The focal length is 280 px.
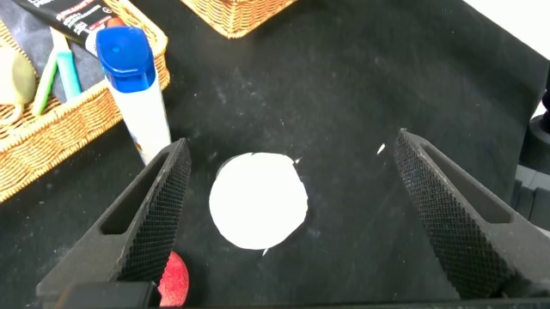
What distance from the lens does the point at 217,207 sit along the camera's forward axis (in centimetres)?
29.0

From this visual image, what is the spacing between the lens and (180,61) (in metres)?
0.381

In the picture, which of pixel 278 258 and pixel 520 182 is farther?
pixel 520 182

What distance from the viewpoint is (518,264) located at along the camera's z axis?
6.4 centimetres

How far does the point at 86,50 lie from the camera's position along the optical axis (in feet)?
1.014

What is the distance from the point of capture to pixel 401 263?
12.93 inches

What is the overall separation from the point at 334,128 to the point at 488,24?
19.53 inches

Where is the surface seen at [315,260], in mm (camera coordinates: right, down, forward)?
(51, 119, 307)

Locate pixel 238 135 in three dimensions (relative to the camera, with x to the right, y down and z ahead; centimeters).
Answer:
(-4.0, -2.3, 35.3)

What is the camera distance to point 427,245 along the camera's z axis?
13.62 inches

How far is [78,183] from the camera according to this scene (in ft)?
0.945

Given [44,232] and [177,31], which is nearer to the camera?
[44,232]

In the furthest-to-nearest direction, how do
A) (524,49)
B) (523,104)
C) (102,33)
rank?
(524,49)
(523,104)
(102,33)

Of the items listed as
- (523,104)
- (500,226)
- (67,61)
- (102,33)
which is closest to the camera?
(500,226)

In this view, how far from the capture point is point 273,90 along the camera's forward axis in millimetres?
395

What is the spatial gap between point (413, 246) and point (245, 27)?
382 millimetres

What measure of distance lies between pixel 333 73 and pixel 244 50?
14.3 cm

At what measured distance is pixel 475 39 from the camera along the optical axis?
1.836ft

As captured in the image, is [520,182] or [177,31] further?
[520,182]

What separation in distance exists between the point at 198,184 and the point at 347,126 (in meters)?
0.222

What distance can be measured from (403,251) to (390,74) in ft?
0.936

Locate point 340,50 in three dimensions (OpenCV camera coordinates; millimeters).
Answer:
(118, -172, 460)

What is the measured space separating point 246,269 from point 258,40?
327 mm
